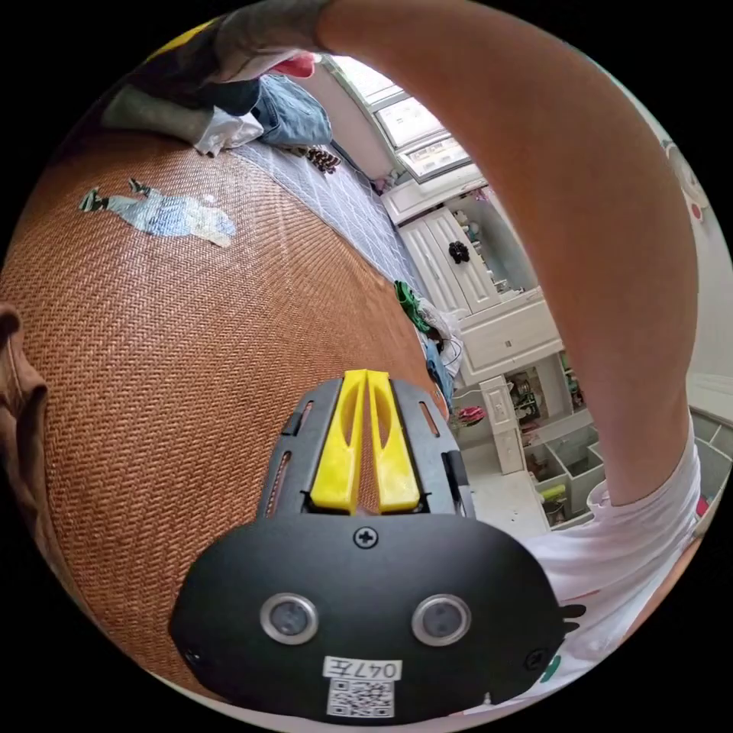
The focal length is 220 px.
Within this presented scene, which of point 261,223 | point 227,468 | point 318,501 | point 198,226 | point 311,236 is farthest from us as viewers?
point 311,236

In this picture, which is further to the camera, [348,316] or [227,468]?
[348,316]

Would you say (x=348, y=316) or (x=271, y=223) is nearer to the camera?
(x=271, y=223)

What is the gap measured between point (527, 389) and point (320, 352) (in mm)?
2837

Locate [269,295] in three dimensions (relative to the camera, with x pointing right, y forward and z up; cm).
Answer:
(-13.6, 26.9, 10.6)

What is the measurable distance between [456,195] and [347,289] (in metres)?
2.248

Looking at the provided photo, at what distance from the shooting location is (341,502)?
61 mm

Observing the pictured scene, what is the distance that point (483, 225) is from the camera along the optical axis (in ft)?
6.739

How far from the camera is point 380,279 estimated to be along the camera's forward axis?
95.0 centimetres

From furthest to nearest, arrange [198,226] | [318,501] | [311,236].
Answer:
[311,236]
[198,226]
[318,501]

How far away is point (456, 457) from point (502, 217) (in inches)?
101.12

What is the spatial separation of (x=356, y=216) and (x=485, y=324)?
146.3 cm

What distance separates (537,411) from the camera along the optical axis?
87.66 inches

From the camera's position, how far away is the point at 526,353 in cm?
167.9

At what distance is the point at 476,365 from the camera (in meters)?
1.896

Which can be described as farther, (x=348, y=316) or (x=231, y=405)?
(x=348, y=316)

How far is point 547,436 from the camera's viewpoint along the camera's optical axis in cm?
204.1

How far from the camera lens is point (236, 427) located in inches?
6.65

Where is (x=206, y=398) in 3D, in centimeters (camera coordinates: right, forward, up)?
(-13.8, 15.2, -2.2)

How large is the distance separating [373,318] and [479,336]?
1595mm

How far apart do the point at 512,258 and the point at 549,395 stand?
5.778 feet

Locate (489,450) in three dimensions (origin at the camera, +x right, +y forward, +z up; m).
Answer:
(1.561, 2.402, -1.007)

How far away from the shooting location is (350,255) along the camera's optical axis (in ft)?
2.226
